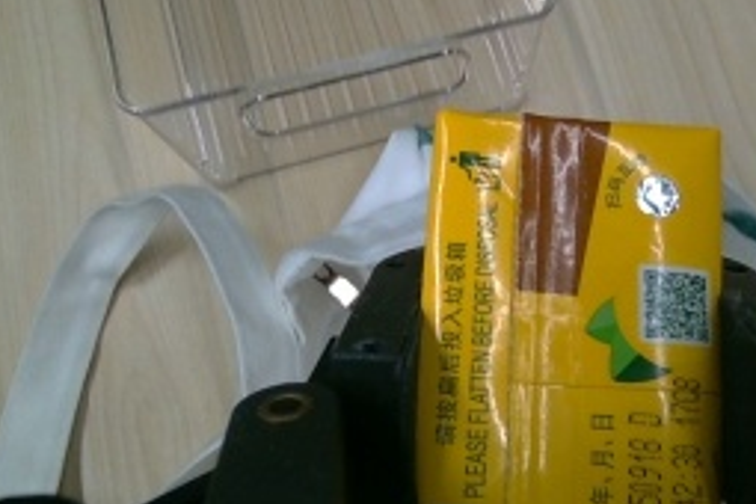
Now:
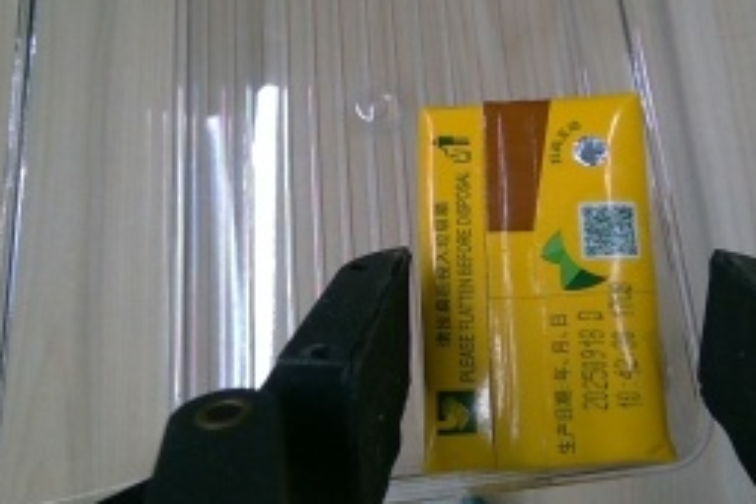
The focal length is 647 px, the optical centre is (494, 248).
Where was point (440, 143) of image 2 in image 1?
moved
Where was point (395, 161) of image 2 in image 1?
out of view
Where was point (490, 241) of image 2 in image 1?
moved
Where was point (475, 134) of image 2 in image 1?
moved
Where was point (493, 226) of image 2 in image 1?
moved
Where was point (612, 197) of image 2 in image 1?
moved
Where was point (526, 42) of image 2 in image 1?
out of view
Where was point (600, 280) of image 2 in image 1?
moved
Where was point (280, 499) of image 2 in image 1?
on the gripper
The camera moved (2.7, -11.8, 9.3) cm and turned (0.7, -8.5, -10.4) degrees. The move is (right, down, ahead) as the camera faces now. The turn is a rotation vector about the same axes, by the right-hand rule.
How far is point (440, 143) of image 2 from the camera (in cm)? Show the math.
Match in image 1: it moved, so can't triangulate
Estimated depth: about 11.3 cm
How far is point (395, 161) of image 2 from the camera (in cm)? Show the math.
Match in image 1: out of view, so can't triangulate
Estimated depth: about 23.4 cm
